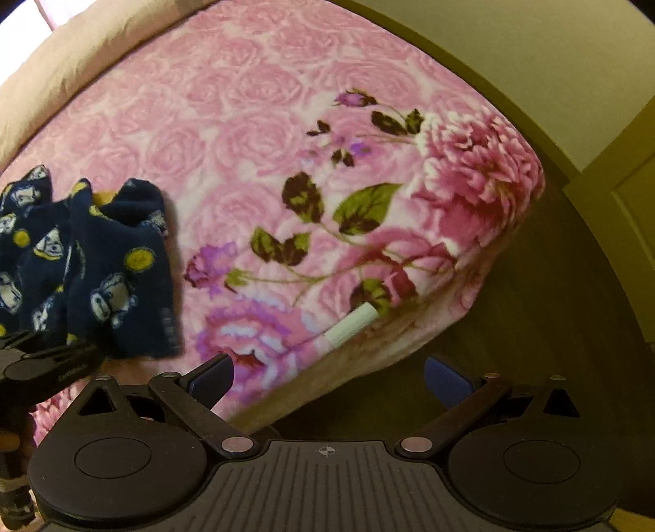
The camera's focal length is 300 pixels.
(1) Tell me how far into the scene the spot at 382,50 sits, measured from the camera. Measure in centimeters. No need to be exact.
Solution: 38
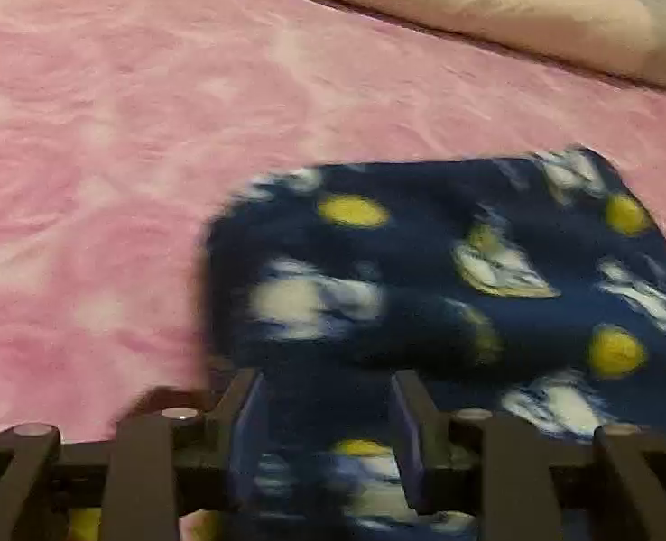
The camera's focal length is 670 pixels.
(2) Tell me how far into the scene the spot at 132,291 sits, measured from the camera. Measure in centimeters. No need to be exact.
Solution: 34
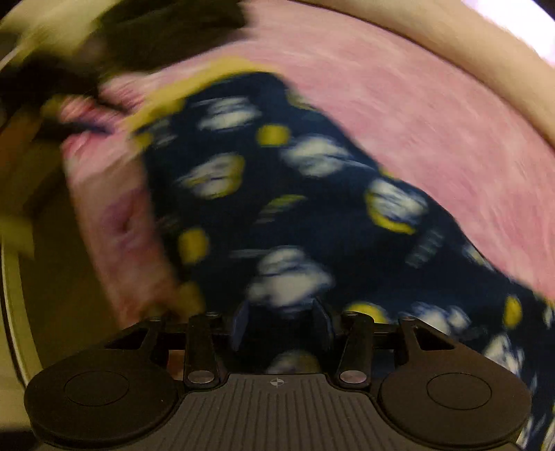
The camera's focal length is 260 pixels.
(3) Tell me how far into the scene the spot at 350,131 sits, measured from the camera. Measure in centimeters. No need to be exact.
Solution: 25
